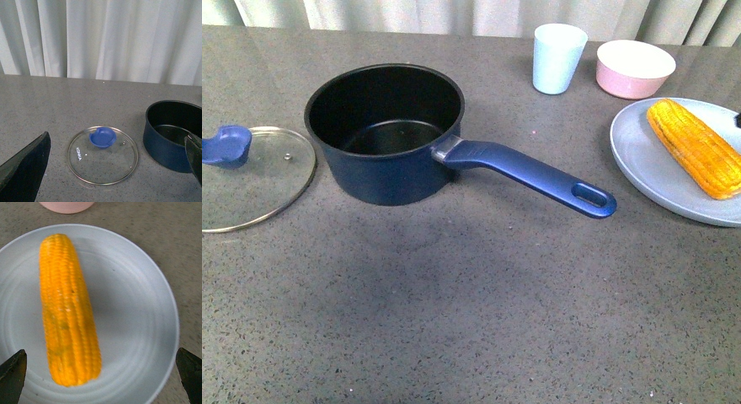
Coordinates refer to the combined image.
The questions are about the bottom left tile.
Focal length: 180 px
The span of the corn @ (68, 306) along its longest direction is 14.8 cm.
Measured across, the corn @ (68, 306) comes to 4.8 cm.
The depth of the corn @ (68, 306) is 16.3 cm.
The camera sees the plate @ (136, 316) at a depth of 20.9 cm.
